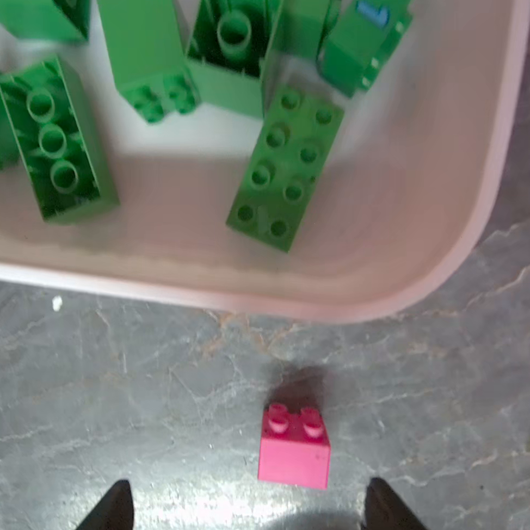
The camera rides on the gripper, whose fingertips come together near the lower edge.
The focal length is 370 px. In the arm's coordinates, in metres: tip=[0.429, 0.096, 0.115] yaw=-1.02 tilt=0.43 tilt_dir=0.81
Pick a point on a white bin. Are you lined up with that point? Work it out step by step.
White bin: at (404, 197)
Going straight down, the gripper lands at: (261, 386)
Gap right in the picture ≈ 0.067 m
Gap up in the picture ≈ 0.089 m
Picture right, in the arm's axes = (cos(yaw), sin(yaw)) = (cos(-1.02), sin(-1.02)) = (0.523, -0.852)
Picture up, in the arm's axes = (-sin(yaw), cos(yaw)) = (0.852, 0.523)
Move = gap right · picture right + gap up · picture up = 0.067 · (0.523, -0.852) + 0.089 · (0.852, 0.523) = (0.111, -0.011) m
New position = tip + move = (0.429, 0.096) + (0.111, -0.011) = (0.540, 0.085) m
Length of the move = √(0.111² + (-0.011)²) = 0.112 m
Lined up (within 0.02 m)? 0.112 ≥ 0.02, so no
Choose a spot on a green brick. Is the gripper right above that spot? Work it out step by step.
Green brick: at (302, 122)
Going straight down, the gripper lands at: (261, 386)
Gap right in the picture ≈ 0.020 m
Gap up in the picture ≈ 0.118 m
Picture right, in the arm's axes = (cos(yaw), sin(yaw)) = (cos(-1.02), sin(-1.02)) = (0.523, -0.852)
Picture up, in the arm's axes = (-sin(yaw), cos(yaw)) = (0.852, 0.523)
Move = gap right · picture right + gap up · picture up = 0.020 · (0.523, -0.852) + 0.118 · (0.852, 0.523) = (0.111, 0.045) m
New position = tip + move = (0.429, 0.096) + (0.111, 0.045) = (0.540, 0.141) m
Length of the move = √(0.111² + 0.045²) = 0.120 m
Lined up (within 0.02 m)? 0.120 ≥ 0.02, so no
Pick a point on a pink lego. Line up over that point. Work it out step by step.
Pink lego: at (295, 442)
Going straight down, the gripper lands at: (261, 386)
Gap right in the picture ≈ 0.017 m
Gap up in the picture ≈ -0.015 m
Picture right, in the arm's axes = (cos(yaw), sin(yaw)) = (cos(-1.02), sin(-1.02)) = (0.523, -0.852)
Picture up, in the arm's axes = (-sin(yaw), cos(yaw)) = (0.852, 0.523)
Move = gap right · picture right + gap up · picture up = 0.017 · (0.523, -0.852) + (-0.015) · (0.852, 0.523) = (-0.004, -0.022) m
New position = tip + move = (0.429, 0.096) + (-0.004, -0.022) = (0.425, 0.074) m
Length of the move = √((-0.004)² + (-0.022)²) = 0.022 m
Lined up before the move (within 0.02 m)? 0.022 ≥ 0.02, so no
